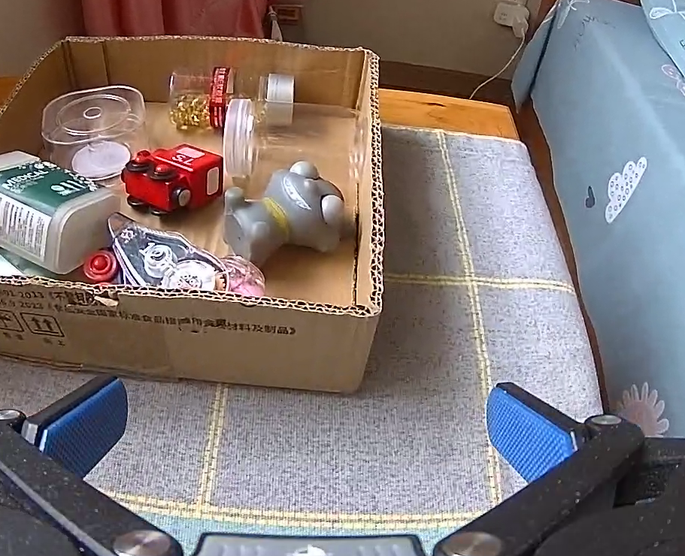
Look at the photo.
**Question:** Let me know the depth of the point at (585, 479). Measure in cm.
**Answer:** About 7.3cm.

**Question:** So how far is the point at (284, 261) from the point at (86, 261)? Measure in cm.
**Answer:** About 11.5cm, straight-line.

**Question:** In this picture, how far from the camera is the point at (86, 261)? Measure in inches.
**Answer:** Approximately 11.1in.

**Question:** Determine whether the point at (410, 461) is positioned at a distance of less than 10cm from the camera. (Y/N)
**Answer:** N.

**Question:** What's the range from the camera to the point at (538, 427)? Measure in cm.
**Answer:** 10.8cm or so.

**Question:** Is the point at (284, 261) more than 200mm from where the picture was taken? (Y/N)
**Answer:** Y.

